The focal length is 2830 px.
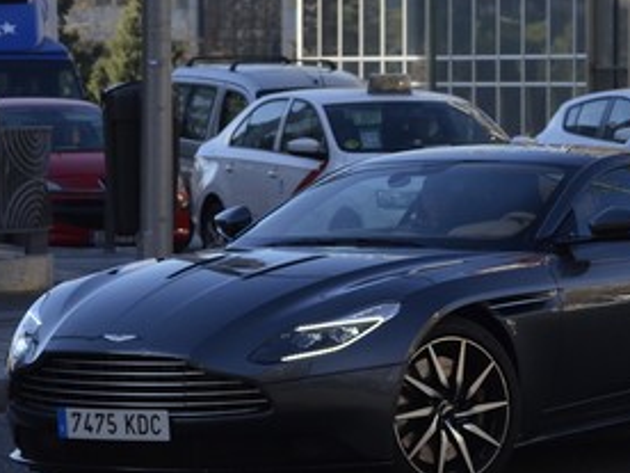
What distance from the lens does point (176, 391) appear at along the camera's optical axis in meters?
9.83

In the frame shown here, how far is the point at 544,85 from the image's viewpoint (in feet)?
212

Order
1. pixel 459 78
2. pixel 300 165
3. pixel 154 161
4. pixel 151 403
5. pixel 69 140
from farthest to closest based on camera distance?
pixel 459 78, pixel 69 140, pixel 300 165, pixel 154 161, pixel 151 403

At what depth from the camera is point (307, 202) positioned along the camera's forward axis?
11.7 meters

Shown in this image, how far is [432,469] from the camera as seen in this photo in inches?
396

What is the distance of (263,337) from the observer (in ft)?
32.2

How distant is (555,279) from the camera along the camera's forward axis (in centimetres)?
1070

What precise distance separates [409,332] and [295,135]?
14855 mm

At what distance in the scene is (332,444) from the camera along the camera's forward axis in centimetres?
979

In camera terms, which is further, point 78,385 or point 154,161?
point 154,161

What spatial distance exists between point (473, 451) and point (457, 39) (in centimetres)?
5771

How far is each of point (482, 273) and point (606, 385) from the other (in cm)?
81

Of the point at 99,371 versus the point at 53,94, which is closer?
the point at 99,371

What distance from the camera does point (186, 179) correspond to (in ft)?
92.2

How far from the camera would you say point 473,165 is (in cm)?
1144

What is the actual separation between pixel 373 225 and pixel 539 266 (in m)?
0.80

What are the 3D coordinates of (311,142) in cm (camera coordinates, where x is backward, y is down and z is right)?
(-2392, -79, -3)

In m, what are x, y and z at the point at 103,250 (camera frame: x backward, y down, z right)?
(-28.73, 0.14, -2.13)

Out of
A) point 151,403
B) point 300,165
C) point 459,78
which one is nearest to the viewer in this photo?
point 151,403

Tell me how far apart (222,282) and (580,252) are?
1.51 meters

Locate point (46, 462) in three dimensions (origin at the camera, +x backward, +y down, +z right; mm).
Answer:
(-10228, 810, -962)

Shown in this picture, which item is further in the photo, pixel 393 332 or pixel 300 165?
pixel 300 165

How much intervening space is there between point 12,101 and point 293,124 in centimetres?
665
